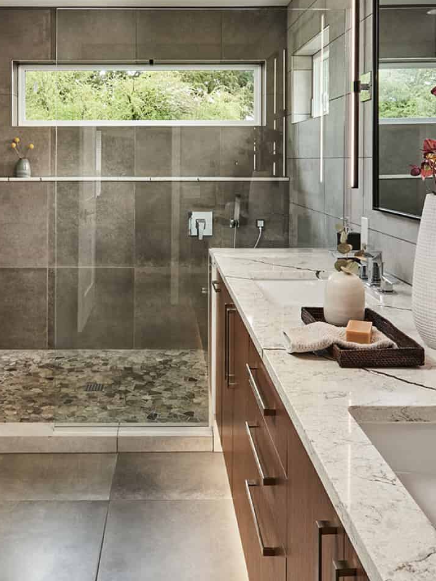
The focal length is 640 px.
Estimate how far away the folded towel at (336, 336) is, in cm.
146.4
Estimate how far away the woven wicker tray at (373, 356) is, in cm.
138.5
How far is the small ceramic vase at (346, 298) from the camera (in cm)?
170.2
